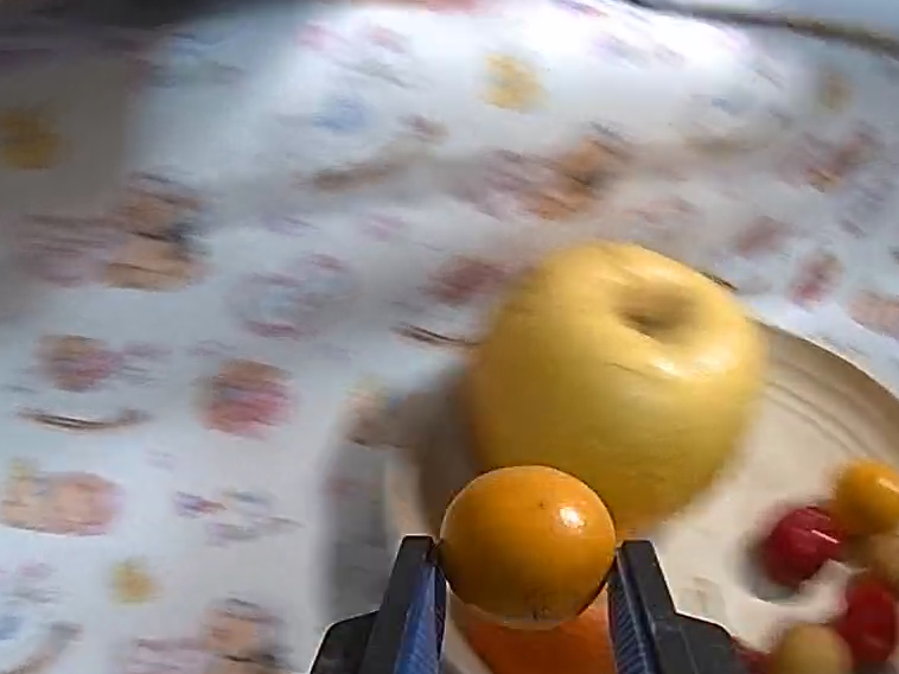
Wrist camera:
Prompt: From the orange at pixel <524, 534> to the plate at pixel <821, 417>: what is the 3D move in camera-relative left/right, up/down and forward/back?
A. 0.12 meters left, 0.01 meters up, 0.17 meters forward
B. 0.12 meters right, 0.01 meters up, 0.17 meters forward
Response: B

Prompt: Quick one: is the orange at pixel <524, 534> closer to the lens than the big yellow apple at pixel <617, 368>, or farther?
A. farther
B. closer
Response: B

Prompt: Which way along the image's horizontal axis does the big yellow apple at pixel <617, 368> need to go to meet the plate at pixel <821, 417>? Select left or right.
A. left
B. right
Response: B

